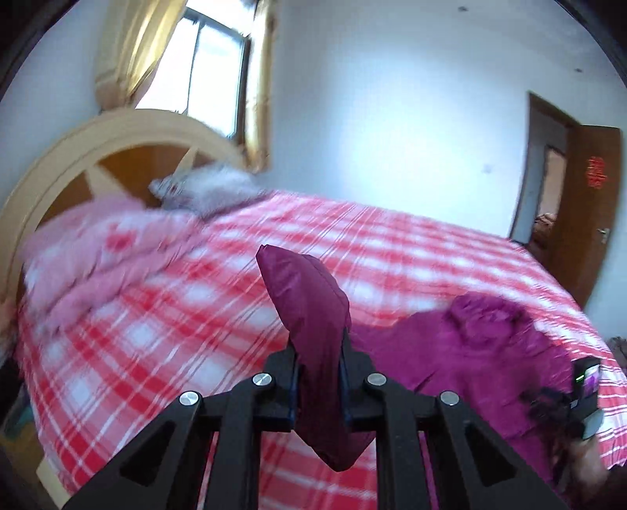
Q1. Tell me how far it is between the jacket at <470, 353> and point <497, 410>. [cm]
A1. 12.2

